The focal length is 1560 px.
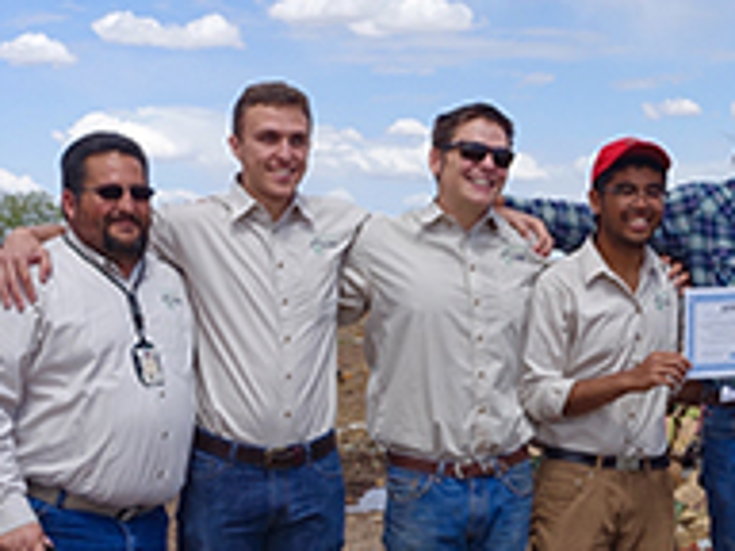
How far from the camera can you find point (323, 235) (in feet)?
15.6

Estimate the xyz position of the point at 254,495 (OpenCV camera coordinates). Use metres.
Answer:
(-0.32, 0.63, 4.50)

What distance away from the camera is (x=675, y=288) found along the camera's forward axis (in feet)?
16.4

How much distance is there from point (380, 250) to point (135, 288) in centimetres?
76

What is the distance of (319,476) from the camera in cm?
459

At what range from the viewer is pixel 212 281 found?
181 inches

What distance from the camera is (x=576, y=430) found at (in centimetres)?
489

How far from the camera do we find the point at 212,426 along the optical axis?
14.9 ft

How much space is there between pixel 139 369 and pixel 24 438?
35cm

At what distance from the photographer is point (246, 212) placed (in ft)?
15.2

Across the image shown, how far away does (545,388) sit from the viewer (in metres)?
4.71

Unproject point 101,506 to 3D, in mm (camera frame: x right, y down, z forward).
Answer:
(-710, 630, 4324)

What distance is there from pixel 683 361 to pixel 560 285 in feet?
1.50

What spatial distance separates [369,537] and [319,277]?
6.61m

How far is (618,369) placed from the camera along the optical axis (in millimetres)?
4909

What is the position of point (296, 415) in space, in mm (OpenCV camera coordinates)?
(-198, 402, 4527)
